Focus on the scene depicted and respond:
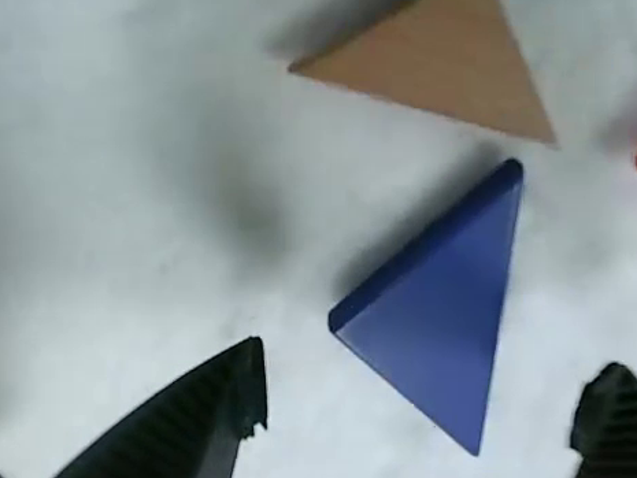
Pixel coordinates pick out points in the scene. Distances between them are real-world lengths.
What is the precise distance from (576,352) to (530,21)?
0.073m

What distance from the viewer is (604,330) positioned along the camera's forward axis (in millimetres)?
139

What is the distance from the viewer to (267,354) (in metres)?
0.141

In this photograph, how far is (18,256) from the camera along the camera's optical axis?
131 mm

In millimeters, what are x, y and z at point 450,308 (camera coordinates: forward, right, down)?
(130, 28, 15)

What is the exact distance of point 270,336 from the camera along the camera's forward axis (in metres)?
0.139

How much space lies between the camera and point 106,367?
142mm

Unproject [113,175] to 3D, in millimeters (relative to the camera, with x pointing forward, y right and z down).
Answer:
(124, -41, -13)

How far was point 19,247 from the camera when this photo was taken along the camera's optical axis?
0.426 ft

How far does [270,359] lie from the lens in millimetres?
141

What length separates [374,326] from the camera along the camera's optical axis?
0.130 m

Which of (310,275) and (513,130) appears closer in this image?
(513,130)

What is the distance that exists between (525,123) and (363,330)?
0.051 m

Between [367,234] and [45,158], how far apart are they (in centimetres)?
6.7

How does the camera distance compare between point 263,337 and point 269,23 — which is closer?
point 269,23

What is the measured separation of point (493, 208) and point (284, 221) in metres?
0.042

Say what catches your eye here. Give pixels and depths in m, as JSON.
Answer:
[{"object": "tan triangle", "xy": [440, 47], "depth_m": 0.107}, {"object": "dark blue triangle", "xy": [440, 315], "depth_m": 0.131}]
